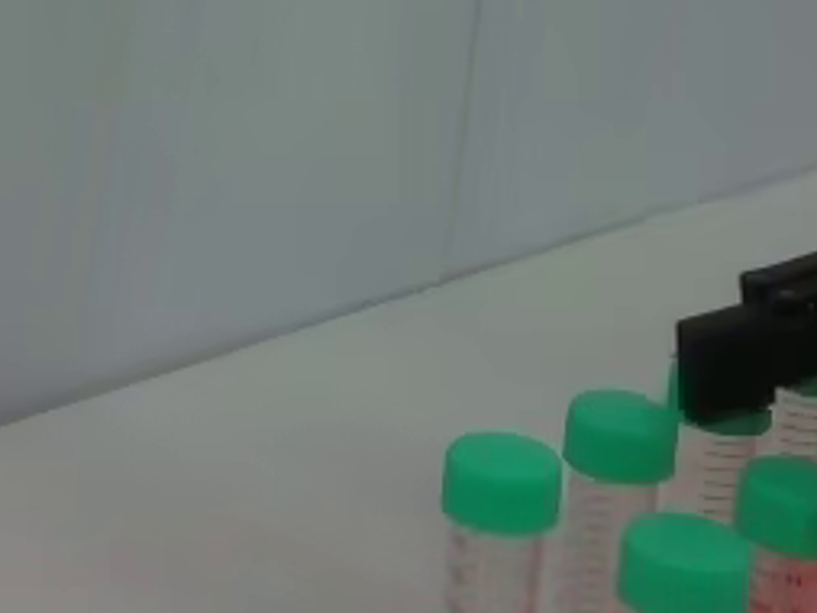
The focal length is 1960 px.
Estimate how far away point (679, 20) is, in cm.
83.4
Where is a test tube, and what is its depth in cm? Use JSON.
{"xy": [502, 482], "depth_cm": 35.1}
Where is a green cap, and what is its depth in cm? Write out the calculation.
Location: (689, 566)
Opposite edges: (622, 564), (748, 578)
Span in pixels = sqrt((748 - 622)**2 + (578 - 564)**2) = 127 px
Actual span ~ 2.1 cm
Depth = focal length * actual span / span in pixels = 1960 * 2.1 / 127 = 32.4 cm
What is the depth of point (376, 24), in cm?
68.9
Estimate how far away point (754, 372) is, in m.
0.377
